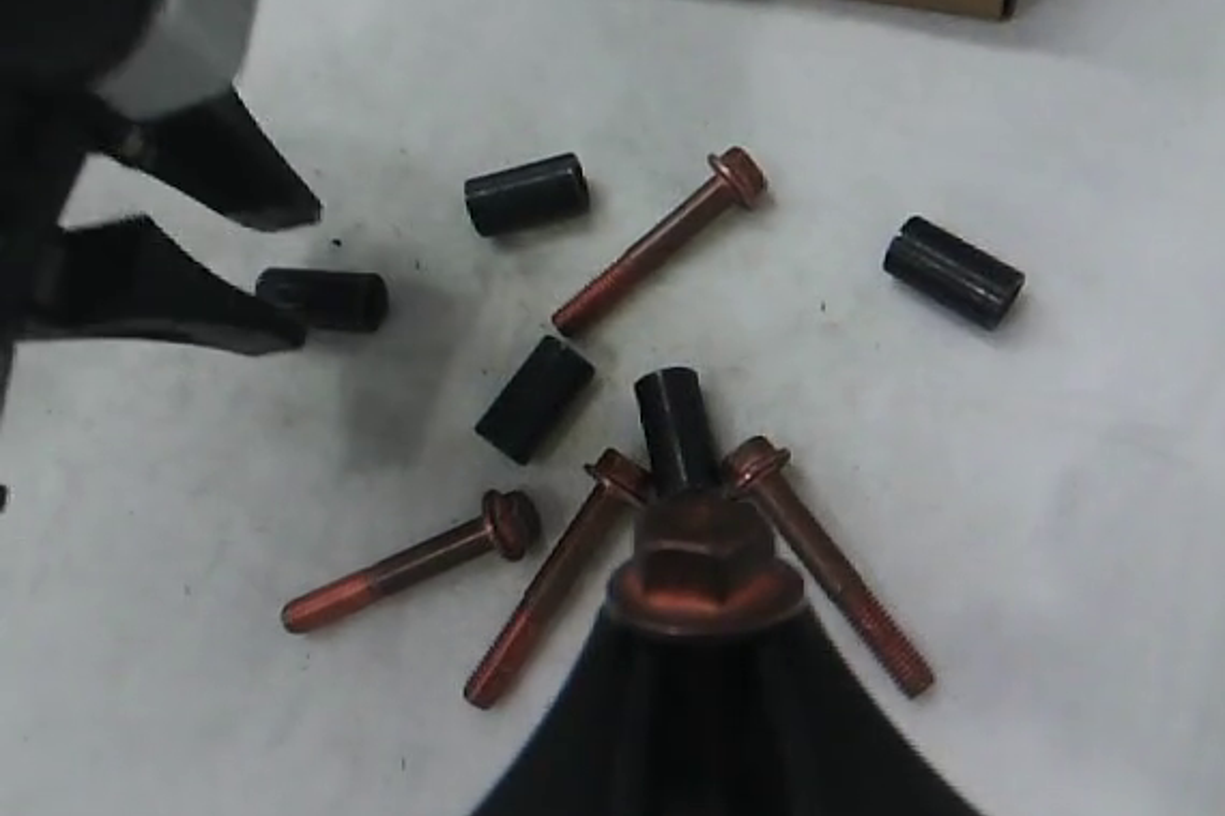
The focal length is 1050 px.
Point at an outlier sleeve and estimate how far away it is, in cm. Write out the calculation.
Pixel: (950, 271)
Opposite edges: (893, 240), (1011, 306)
Span in pixels = sqrt((1011 - 893)^2 + (306 - 240)^2) = 135 px
Physical span: about 3.6 cm
Distance from the camera = focal length * physical span / span in pixels = 1050 * 3.6 / 135 = 28.0 cm
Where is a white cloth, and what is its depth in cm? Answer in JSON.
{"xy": [1161, 531], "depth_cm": 25.7}
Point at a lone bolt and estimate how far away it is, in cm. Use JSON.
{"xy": [650, 241], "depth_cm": 30.5}
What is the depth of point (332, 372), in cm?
32.0
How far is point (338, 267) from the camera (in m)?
0.331
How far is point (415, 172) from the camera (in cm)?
33.6
